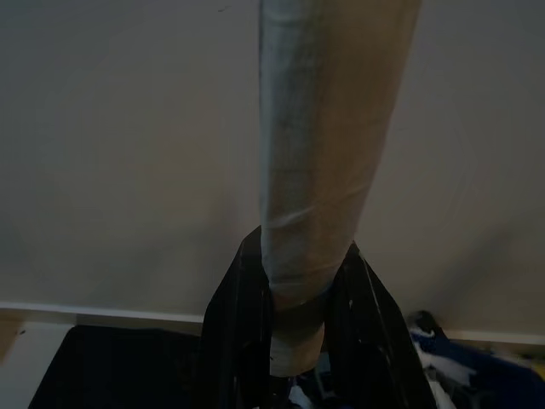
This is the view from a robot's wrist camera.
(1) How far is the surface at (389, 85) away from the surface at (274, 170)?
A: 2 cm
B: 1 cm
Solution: A
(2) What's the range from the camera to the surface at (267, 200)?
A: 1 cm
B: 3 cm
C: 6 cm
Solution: C
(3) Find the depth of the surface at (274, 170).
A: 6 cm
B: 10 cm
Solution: A
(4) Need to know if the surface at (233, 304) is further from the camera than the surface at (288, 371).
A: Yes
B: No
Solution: B
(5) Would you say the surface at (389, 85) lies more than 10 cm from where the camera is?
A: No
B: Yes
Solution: A
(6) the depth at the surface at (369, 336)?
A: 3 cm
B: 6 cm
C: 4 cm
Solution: B
